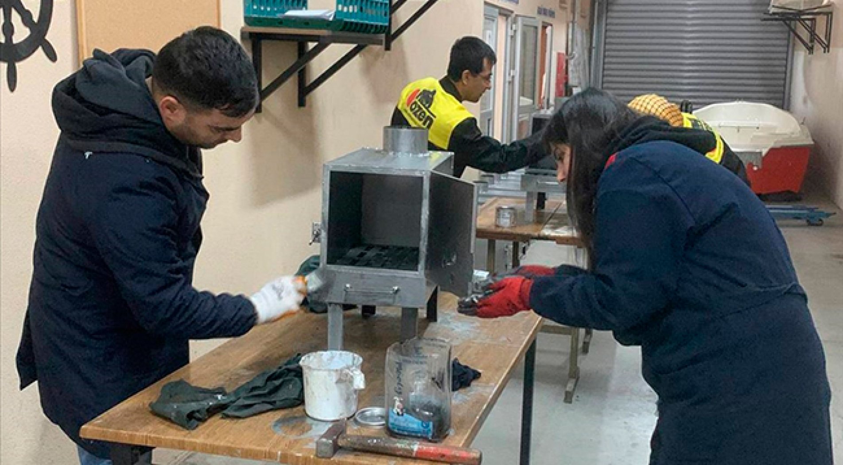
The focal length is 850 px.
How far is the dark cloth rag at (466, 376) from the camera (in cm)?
167.6
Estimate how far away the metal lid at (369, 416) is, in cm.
150.8
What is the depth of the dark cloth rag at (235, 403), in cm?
153.2
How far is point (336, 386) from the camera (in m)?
1.490
